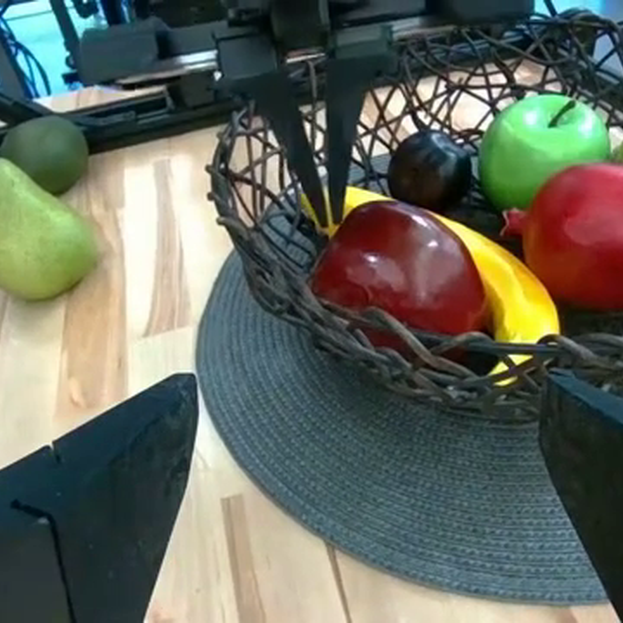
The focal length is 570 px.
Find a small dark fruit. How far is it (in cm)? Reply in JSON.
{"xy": [431, 168], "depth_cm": 36.1}
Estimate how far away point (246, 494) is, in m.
0.278
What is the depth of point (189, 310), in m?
0.379
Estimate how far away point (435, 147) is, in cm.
36.4
